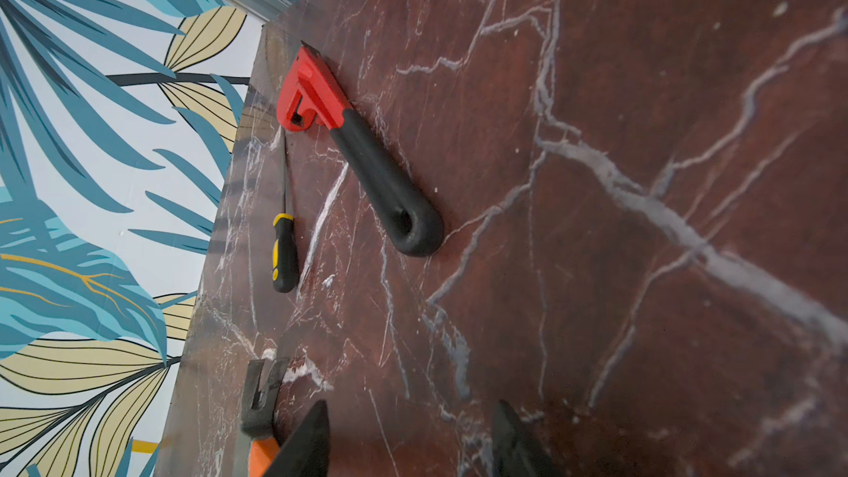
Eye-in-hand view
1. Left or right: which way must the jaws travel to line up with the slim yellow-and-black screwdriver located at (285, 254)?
left
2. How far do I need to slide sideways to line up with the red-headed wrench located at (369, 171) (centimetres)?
left 2.1
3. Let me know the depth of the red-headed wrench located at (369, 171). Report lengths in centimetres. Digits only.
16.4
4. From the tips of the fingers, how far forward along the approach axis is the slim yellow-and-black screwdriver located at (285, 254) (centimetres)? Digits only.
14.5
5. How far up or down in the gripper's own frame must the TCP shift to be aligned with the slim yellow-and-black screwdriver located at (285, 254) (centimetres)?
down 3.2
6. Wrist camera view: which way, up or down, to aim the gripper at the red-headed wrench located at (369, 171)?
up
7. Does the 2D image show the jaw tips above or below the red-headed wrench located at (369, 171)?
below
